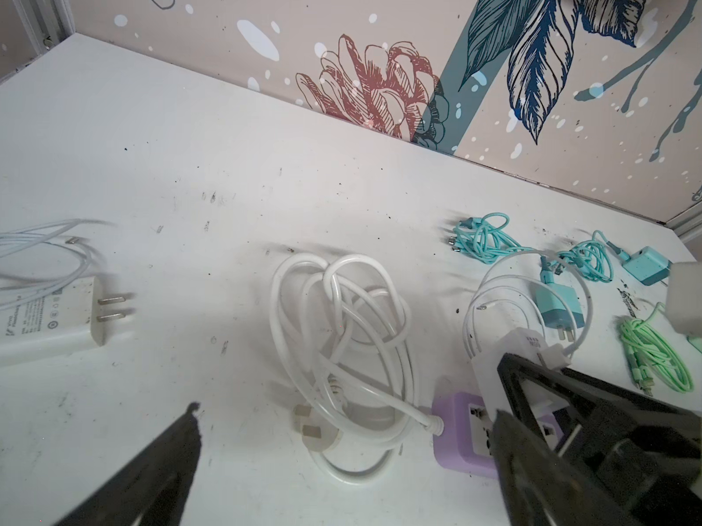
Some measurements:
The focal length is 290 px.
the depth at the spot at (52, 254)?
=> 0.228 meters, roughly.
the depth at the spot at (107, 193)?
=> 0.270 meters, roughly.
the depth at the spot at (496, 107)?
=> 0.505 meters, roughly.
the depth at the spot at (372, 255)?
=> 0.336 meters, roughly.
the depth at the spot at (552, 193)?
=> 0.559 meters, roughly.
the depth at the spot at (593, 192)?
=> 0.637 meters, roughly.
